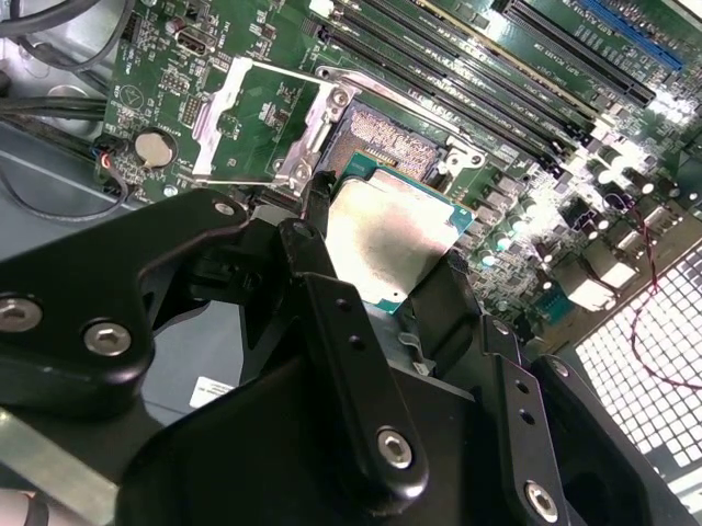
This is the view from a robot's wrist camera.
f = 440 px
The cpu cover at pixel (x=218, y=110) is at a depth of 181mm.
Between point (x=394, y=45) and point (x=553, y=380), the greater distance from the camera belongs to point (x=394, y=45).
Point (x=227, y=262) sits 104mm from the camera.
Of point (x=493, y=365) and point (x=258, y=422), the one sitting further away is point (x=493, y=365).
The camera is separated from point (x=652, y=201) by 243mm.
